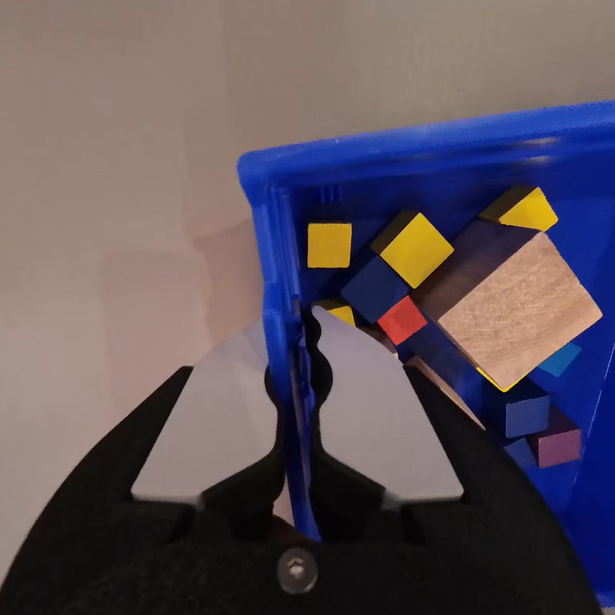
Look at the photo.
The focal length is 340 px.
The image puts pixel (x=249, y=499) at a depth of 6.6 centimetres.
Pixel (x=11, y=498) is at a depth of 22.6 centimetres.
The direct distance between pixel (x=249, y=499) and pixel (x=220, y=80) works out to 16.9 centimetres.
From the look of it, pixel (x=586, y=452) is 22.5 centimetres from the camera.
